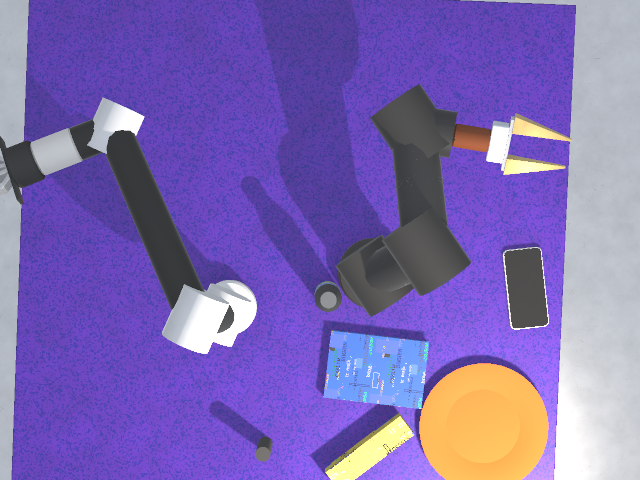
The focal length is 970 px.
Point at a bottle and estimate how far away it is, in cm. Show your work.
Pixel: (328, 296)
Edge pixels: (315, 296), (341, 296)
Size in pixels = 341 − 315 = 26 px
Real size ≈ 4.8 cm
Depth = focal length × real size / size in pixels = 970 × 4.8 / 26 = 179.1 cm
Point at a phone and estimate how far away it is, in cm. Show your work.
Pixel: (525, 288)
Edge pixels: (521, 248), (529, 327)
Size in pixels = √((529 − 521)² + (327 − 248)²) = 79 px
Real size ≈ 15.9 cm
Depth = focal length × real size / size in pixels = 970 × 15.9 / 79 = 195.2 cm
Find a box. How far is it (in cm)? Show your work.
Pixel: (370, 450)
Edge pixels: (361, 441), (376, 461)
Size in pixels = √((376 − 361)² + (461 − 441)²) = 25 px
Real size ≈ 4.9 cm
Depth = focal length × real size / size in pixels = 970 × 4.9 / 25 = 190.1 cm
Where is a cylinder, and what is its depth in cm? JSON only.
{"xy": [264, 449], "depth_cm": 183.5}
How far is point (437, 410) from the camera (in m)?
1.912
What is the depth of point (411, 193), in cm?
162.7
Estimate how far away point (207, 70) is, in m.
1.911
